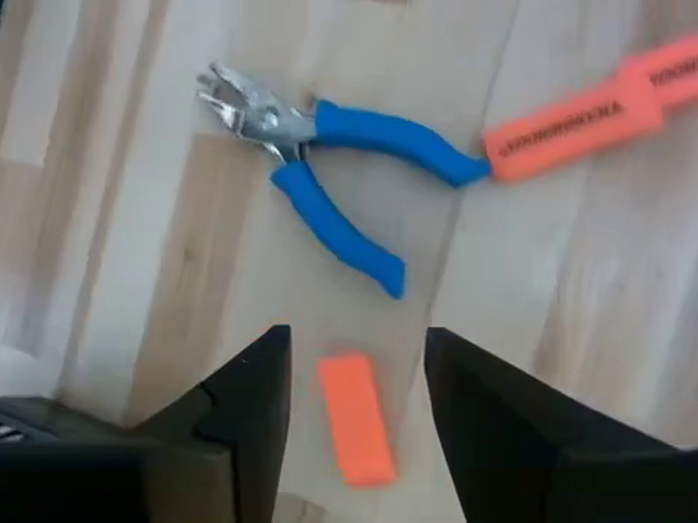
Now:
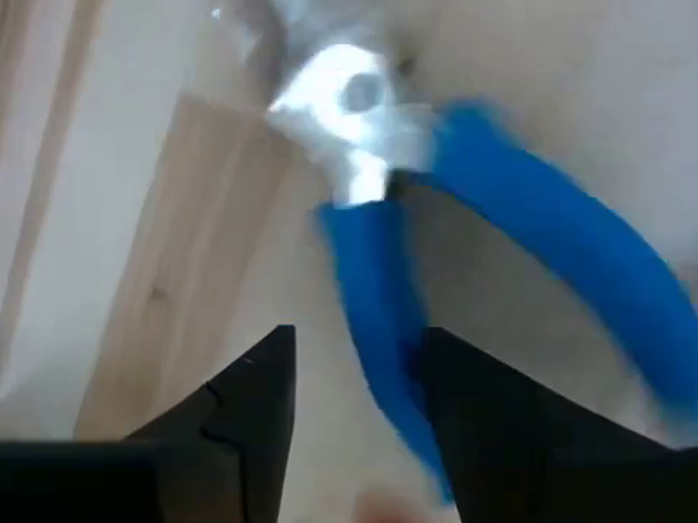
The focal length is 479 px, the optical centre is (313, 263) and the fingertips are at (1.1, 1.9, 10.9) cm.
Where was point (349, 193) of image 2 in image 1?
[286, 155]
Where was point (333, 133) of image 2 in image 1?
[267, 132]
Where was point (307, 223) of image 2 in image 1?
[270, 186]
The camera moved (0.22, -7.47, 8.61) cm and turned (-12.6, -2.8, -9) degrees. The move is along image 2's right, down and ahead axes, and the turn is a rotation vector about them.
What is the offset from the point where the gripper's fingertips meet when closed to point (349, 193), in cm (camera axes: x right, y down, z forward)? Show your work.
In image 1: (286, 155)
Lens distortion: small
Corrected for the turn = (286, 155) rotated by (12.6, 2.8, 9) degrees = (336, 36)
Shift in y = 36 - 193 = -157 px
Pixels from centre = 36 - 263 = -227 px
Depth = (focal length * move down - pixels from centre * move ahead) / shift = (479 * (-7.47) - (-227) * 8.61) / (-157) = (-3578.13 - (-1954.47)) / (-157) = -1623.66 / (-157) = 10.3 cm
Right of the camera = (x - centre x) * depth / focal length = (349 - 313) * 10.3 / 479 = 0.8 cm
Down from the camera = (y - centre y) * depth / focal length = (193 - 263) * 10.3 / 479 = -1.5 cm
From the fingertips = (right, down, depth) - fingertips = (0.8, -1.5, 10.3) - (1.1, 1.9, 10.9) = (-0.3, -3.4, -0.6) cm
Would the fingertips close on that exact spot? no
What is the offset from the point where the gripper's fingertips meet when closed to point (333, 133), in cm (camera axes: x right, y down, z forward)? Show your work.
In image 1: (267, 132)
Lens distortion: small
Corrected for the turn = (267, 132) rotated by (12.6, 2.8, 9) degrees = (319, 6)
Shift in y = 6 - 133 = -127 px
Pixels from centre = 6 - 263 = -257 px
Depth = (focal length * move down - pixels from centre * move ahead) / shift = (479 * (-7.47) - (-257) * 8.61) / (-127) = (-3578.13 - (-2212.77)) / (-127) = -1365.36 / (-127) = 10.8 cm
Right of the camera = (x - centre x) * depth / focal length = (333 - 313) * 10.8 / 479 = 0.5 cm
Down from the camera = (y - centre y) * depth / focal length = (133 - 263) * 10.8 / 479 = -2.9 cm
From the fingertips = (right, down, depth) - fingertips = (0.5, -2.9, 10.8) - (1.1, 1.9, 10.9) = (-0.6, -4.8, -0.1) cm
Would the fingertips close on that exact spot? no
